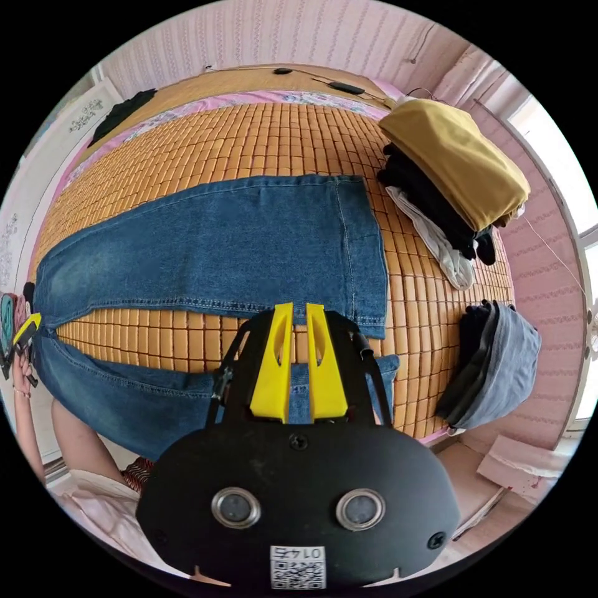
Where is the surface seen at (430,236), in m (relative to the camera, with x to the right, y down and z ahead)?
(0.231, -0.119, 0.242)

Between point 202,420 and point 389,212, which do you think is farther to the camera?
point 389,212

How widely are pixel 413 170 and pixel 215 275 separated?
1.093ft

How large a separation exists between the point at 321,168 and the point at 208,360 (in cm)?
34.9

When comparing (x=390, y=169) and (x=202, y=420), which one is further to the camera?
(x=390, y=169)

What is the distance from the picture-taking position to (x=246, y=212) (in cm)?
22.1

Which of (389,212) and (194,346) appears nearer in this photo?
(194,346)

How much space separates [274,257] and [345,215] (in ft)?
0.409

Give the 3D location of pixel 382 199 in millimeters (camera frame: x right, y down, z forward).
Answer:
(147, -184, 255)

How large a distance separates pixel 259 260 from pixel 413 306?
227mm

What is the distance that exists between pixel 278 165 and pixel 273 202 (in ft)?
0.309

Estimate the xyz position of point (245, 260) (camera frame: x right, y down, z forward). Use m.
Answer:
(-0.069, -0.056, 0.211)

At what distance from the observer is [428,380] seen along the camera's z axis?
0.692 ft

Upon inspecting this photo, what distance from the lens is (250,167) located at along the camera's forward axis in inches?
9.45

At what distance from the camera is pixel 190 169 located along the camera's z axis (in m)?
0.231

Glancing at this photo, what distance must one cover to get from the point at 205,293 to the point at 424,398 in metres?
0.352

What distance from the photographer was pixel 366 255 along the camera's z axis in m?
0.226

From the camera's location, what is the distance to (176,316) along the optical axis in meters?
0.196

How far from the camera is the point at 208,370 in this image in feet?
0.625

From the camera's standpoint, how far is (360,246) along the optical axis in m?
0.228

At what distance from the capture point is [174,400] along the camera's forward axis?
0.173 metres
